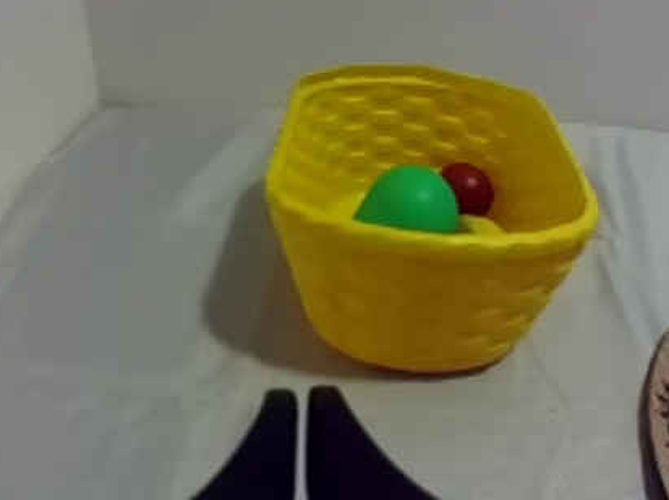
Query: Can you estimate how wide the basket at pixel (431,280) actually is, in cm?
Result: Approx. 18.2cm.
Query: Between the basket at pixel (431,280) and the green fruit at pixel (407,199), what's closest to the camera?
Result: The basket.
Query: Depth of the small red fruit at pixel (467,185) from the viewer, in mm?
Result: Approx. 465mm.
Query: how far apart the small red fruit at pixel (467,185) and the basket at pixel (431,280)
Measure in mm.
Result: Approx. 166mm.
